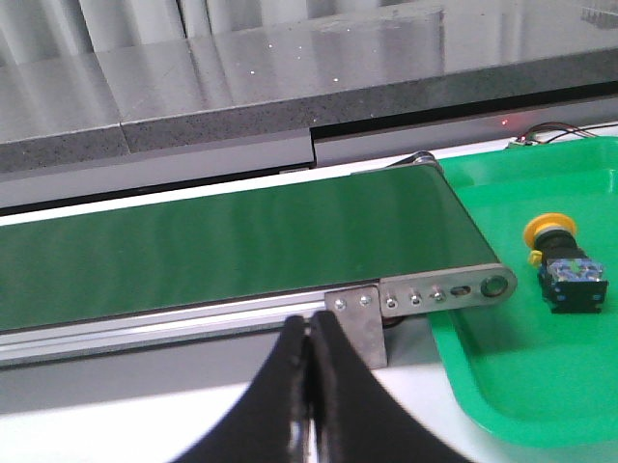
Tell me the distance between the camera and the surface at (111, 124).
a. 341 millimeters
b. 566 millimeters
b.

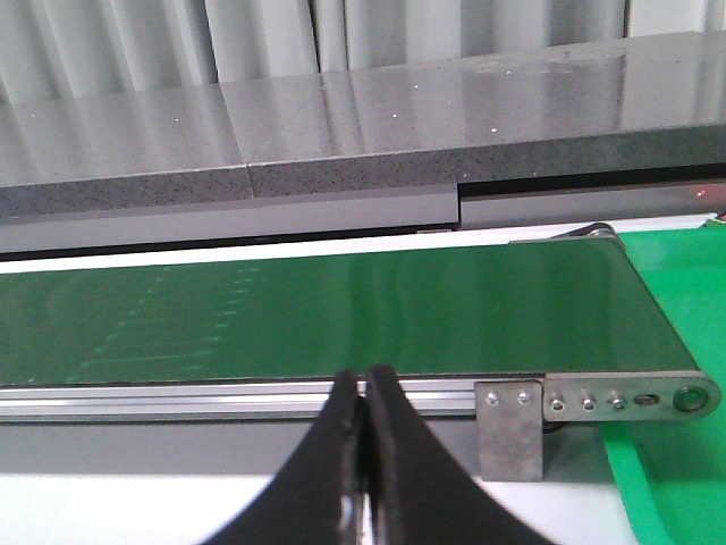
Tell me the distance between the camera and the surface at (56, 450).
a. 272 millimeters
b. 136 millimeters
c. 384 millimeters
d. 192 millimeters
c.

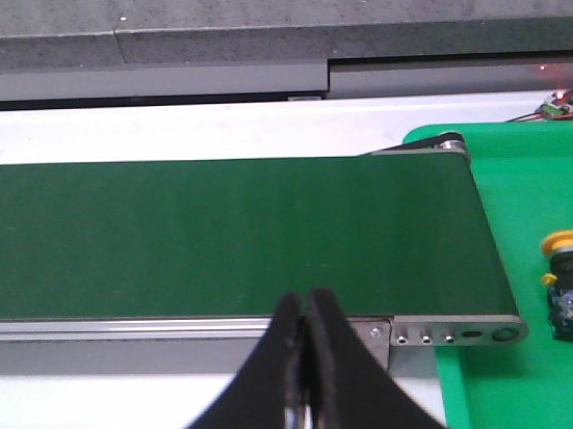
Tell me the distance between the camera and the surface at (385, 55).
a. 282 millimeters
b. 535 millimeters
b.

